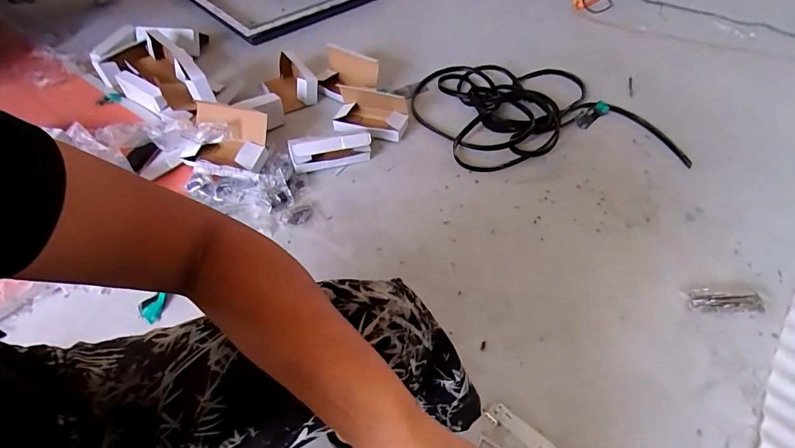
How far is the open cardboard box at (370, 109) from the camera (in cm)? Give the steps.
Edges: (333, 116), (406, 130)
Actual size ≈ 22.7 cm
Size in the image = √((406 − 333)² + (130 − 116)²) = 74 px
Focal length ≈ 410 px
Distance = focal length × actual size ÷ size in the image = 410 × 22.7 ÷ 74 = 125.8 cm
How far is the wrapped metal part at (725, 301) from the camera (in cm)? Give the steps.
Edges: (687, 299), (763, 299)
Actual size ≈ 17.0 cm
Size in the image = 763 − 687 = 76 px
Distance = focal length × actual size ÷ size in the image = 410 × 17.0 ÷ 76 = 91.7 cm
